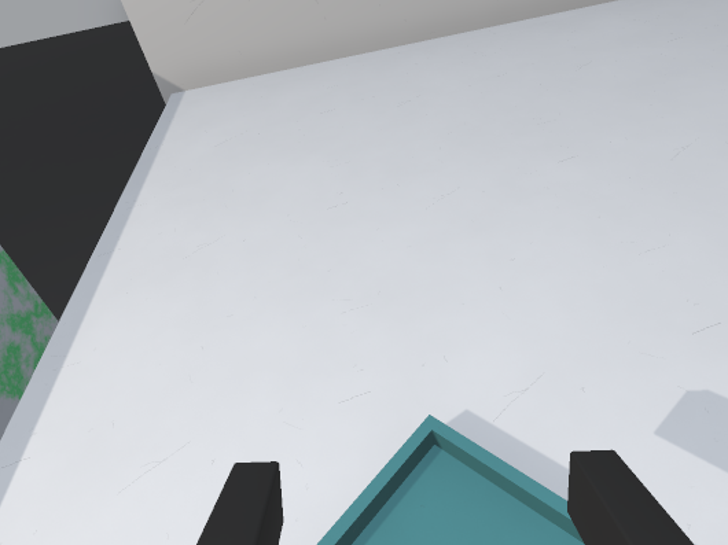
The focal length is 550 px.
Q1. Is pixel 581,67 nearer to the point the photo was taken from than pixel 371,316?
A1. No.

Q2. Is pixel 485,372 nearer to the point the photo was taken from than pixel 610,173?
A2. Yes.

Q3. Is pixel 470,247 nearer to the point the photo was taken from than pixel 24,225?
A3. Yes.

